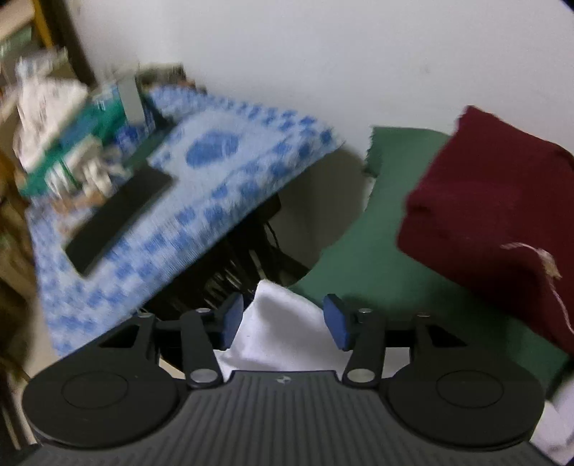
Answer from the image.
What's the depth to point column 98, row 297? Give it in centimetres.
About 22 cm.
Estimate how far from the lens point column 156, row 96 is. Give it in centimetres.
About 50 cm.
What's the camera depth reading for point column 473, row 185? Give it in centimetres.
About 16 cm.
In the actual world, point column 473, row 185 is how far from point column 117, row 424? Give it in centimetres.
About 22 cm.
